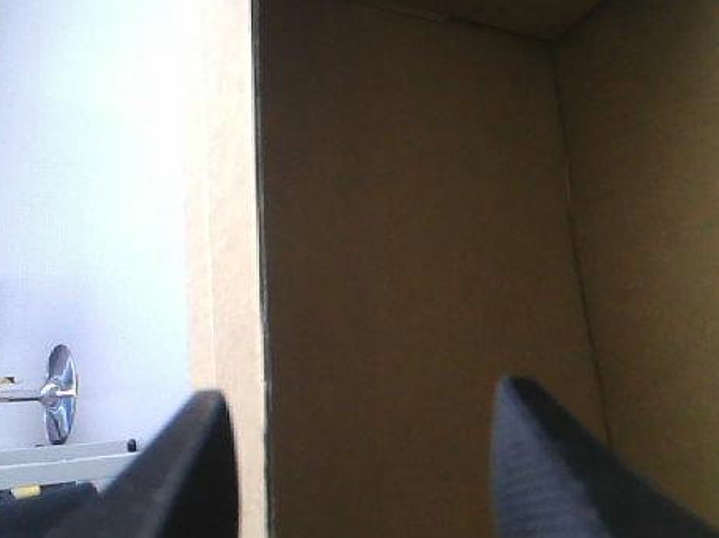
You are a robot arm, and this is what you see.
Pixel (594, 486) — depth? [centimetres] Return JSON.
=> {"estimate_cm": 8.6}
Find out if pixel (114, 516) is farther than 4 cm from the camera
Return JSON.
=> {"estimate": true}
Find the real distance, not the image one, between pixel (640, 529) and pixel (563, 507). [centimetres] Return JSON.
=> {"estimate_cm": 1.0}
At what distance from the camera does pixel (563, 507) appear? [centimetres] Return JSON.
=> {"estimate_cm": 8.7}
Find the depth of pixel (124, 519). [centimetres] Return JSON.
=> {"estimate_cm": 8.2}
